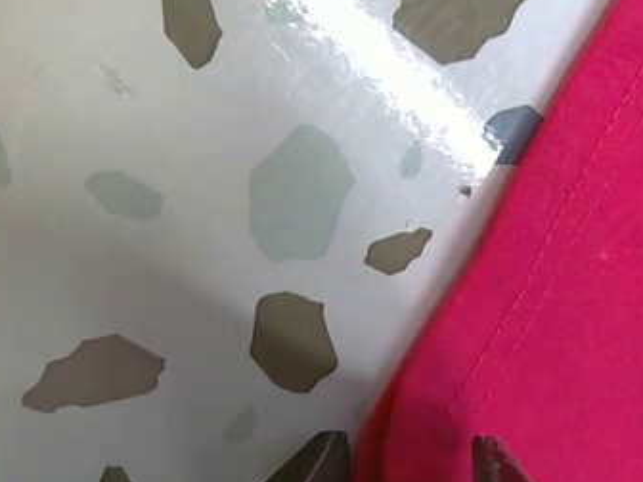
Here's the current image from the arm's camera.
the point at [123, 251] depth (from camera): 12.9 centimeters.
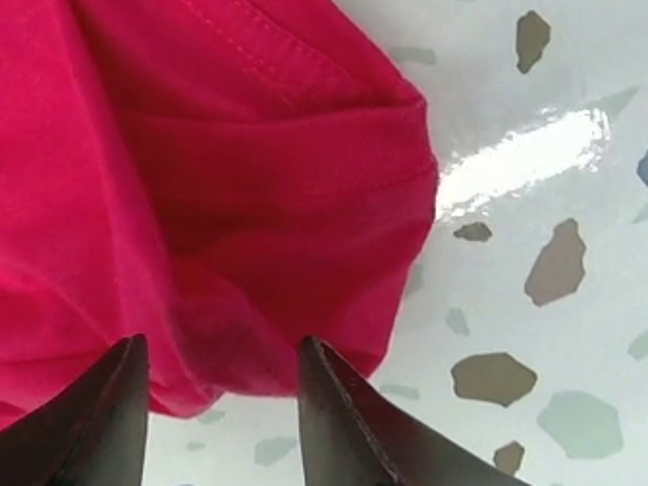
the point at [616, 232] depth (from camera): 19.0 centimeters.
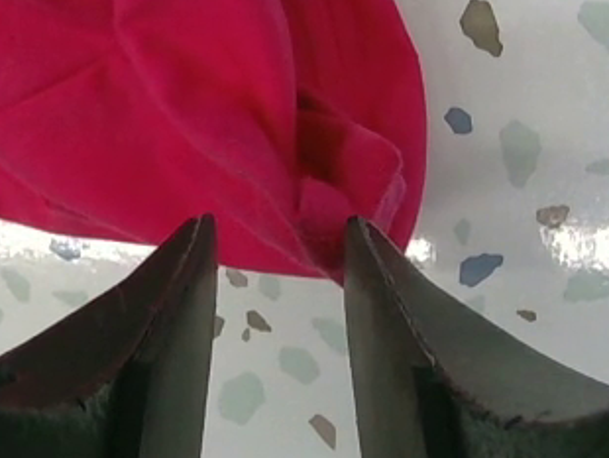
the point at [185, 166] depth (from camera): 22.3 centimeters.
